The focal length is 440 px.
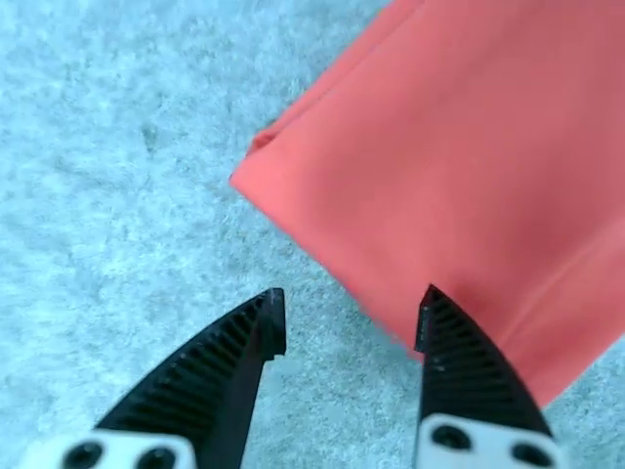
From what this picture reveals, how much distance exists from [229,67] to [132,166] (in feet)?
0.168

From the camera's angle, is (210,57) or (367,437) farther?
(367,437)

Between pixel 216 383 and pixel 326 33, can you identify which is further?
pixel 326 33

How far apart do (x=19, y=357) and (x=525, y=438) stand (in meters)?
0.200

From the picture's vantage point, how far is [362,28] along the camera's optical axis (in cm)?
15.1

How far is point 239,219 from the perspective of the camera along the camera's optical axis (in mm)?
173

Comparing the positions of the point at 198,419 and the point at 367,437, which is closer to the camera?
the point at 198,419

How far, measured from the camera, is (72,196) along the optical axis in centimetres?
16.8

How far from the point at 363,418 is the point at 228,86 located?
0.159 metres

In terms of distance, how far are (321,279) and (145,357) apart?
3.34 inches

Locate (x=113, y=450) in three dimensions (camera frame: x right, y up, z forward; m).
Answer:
(-0.030, -0.035, 0.071)

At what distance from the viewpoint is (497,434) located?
7.4 cm

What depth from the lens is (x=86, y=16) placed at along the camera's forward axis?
5.78 inches

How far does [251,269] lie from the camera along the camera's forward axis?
0.594ft

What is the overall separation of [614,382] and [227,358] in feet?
0.649

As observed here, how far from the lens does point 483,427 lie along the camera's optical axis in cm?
7.6

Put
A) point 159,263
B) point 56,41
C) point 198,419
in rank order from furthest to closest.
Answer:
1. point 159,263
2. point 56,41
3. point 198,419

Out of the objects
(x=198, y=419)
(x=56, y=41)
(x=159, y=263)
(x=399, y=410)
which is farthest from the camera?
(x=399, y=410)

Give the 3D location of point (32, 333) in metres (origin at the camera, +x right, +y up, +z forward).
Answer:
(-0.114, -0.044, 0.189)

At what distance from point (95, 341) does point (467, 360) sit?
15.8 cm

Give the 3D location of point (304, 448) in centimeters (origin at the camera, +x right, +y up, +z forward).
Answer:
(0.2, -10.6, 21.4)

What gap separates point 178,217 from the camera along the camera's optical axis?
172 mm

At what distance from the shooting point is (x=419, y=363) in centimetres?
19.9
